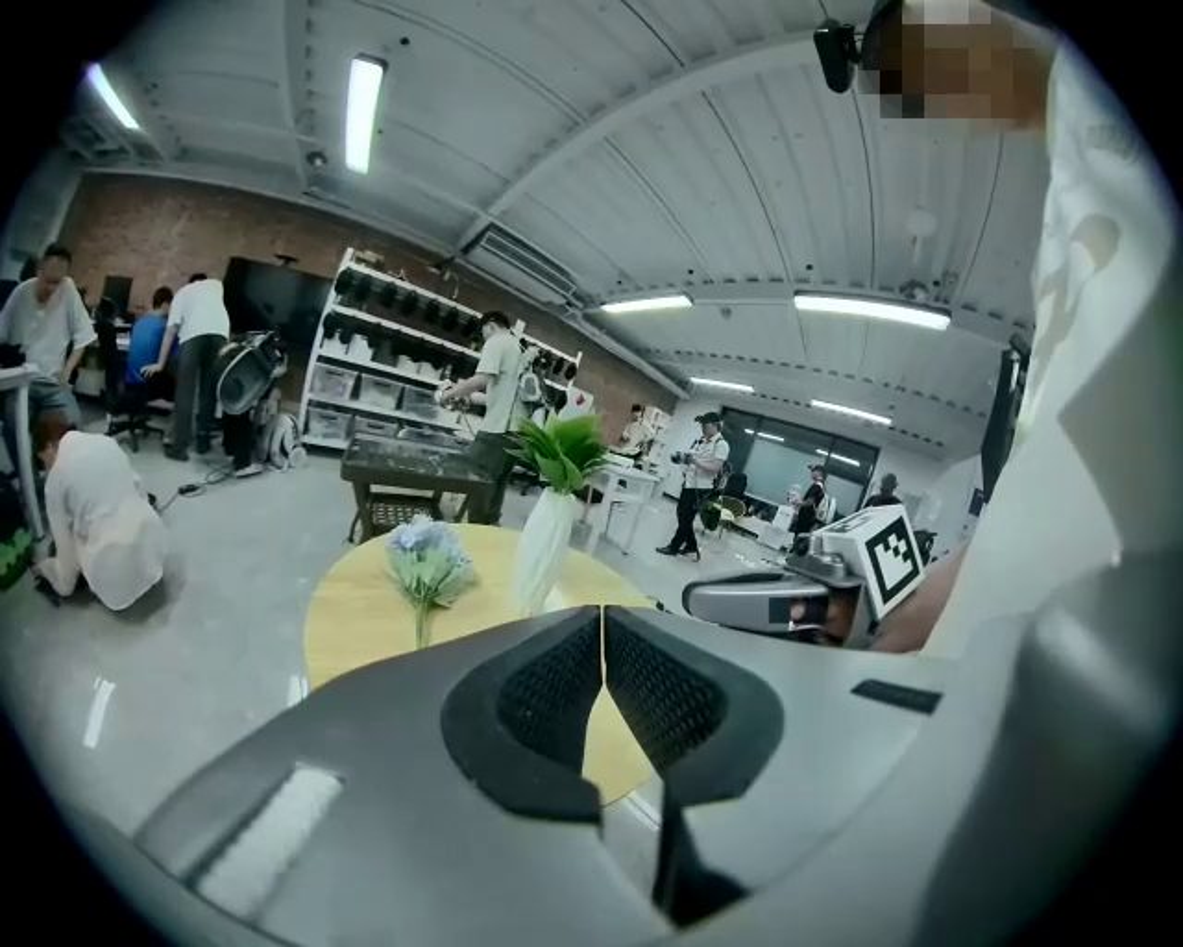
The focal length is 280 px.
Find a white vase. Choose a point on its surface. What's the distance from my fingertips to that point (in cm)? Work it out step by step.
Where the fingertips would meet: pixel (616, 598), depth ≈ 11.0 cm
White vase: pixel (544, 541), depth ≈ 37.8 cm
Forward = object depth − fingertip depth = 37.8 − 11.0 = 26.8 cm
Right of the fingertips ≈ -8.1 cm
Down from the fingertips ≈ 4.5 cm
Total distance = √(forward² + right² + down²) = √(26.8² + (-8.1)² + 4.5²) = 28.4 cm
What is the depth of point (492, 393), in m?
1.673
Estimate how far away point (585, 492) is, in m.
2.421
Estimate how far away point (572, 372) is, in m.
3.678
